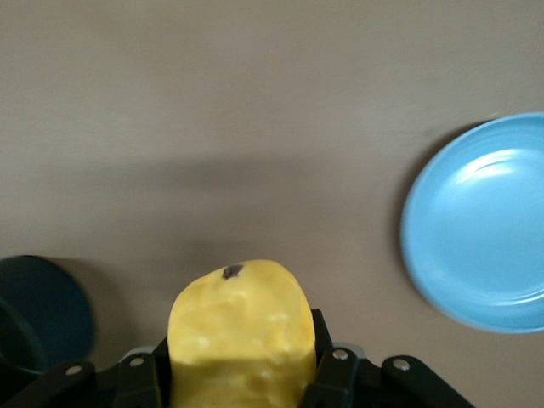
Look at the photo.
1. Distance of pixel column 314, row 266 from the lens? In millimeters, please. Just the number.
338
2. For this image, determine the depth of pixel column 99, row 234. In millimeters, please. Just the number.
362
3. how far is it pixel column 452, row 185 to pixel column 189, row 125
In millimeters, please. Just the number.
260
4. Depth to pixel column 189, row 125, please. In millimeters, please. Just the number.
330
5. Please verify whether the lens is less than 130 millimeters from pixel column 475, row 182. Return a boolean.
False
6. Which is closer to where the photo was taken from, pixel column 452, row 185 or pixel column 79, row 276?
pixel column 452, row 185
